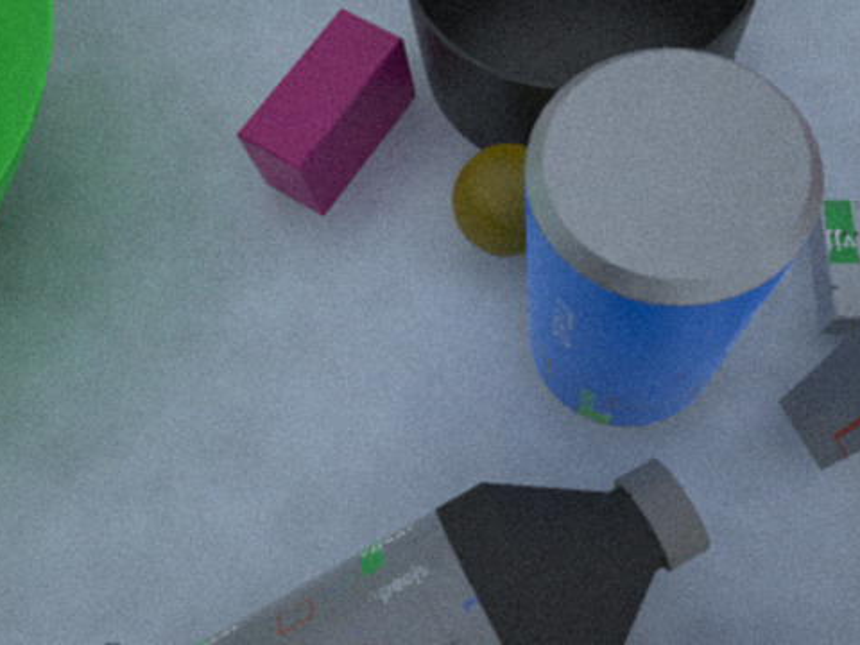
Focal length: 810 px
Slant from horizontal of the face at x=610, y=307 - 90 degrees
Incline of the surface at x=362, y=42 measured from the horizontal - 0 degrees
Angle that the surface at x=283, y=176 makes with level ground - 90 degrees
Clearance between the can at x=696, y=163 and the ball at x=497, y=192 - 0.8 centimeters
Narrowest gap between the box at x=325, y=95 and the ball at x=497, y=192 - 4.4 centimeters
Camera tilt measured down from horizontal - 68 degrees
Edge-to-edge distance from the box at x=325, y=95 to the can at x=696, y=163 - 9.0 centimeters
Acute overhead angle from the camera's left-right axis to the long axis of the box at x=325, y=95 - 56 degrees
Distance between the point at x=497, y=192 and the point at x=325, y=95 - 7.6 centimeters
